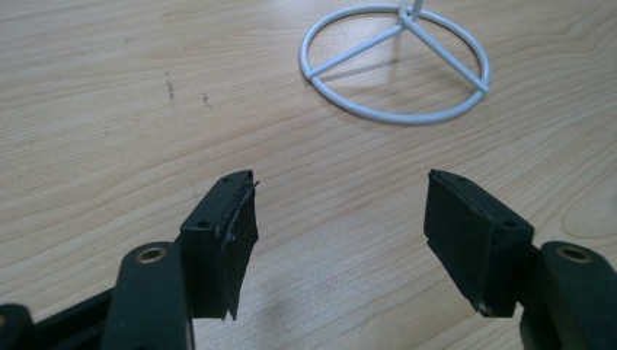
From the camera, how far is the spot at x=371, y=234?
Approximately 15.7 cm.
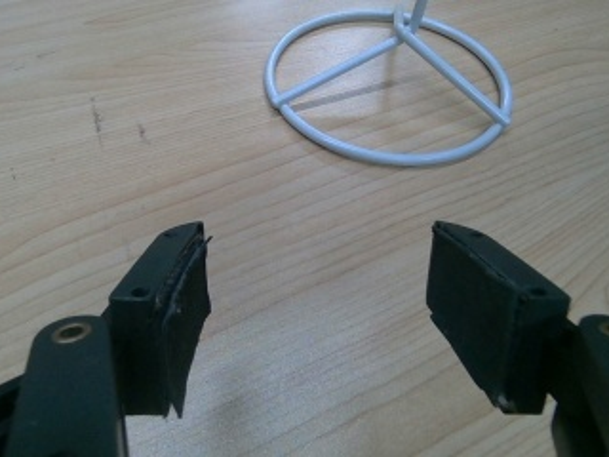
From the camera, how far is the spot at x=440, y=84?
Approximately 24.1 cm.
